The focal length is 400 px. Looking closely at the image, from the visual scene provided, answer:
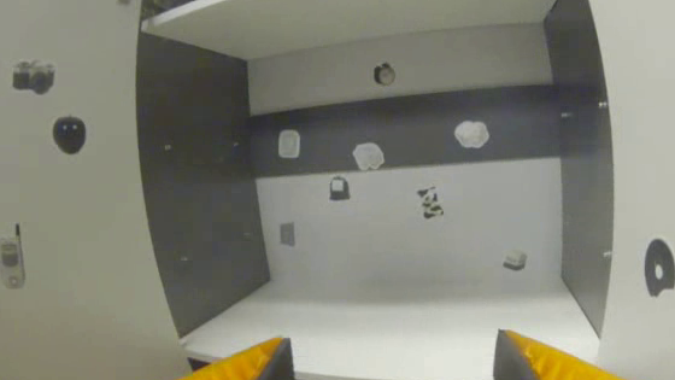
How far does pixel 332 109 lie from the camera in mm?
590

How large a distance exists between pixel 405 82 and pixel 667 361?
0.513m

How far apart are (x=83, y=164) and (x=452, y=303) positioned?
497mm

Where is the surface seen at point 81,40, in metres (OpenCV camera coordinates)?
(-0.281, -0.175, 0.315)

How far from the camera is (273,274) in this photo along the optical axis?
0.661 metres

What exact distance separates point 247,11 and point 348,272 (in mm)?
462

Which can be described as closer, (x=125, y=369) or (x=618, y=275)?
(x=618, y=275)

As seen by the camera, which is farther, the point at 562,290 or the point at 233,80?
the point at 233,80

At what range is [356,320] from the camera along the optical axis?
0.493 m

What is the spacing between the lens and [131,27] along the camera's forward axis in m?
0.384

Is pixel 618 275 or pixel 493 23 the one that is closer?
pixel 618 275

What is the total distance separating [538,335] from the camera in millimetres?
373

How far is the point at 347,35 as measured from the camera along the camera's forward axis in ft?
1.758

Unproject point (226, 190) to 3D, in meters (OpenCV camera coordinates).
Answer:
(-0.173, 0.001, 0.579)

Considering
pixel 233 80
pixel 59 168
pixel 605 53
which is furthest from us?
pixel 233 80

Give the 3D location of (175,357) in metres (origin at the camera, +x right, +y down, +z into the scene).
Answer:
(-0.216, 0.242, 0.423)

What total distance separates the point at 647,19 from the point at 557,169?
0.371 m

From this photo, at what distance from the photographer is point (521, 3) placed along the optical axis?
390 millimetres

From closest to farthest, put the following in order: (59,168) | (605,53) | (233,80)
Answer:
(605,53), (59,168), (233,80)

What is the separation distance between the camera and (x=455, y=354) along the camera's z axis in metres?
0.379

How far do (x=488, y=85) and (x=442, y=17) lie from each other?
0.131 metres

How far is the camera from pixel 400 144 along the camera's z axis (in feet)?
1.843

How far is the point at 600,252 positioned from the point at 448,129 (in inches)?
11.48
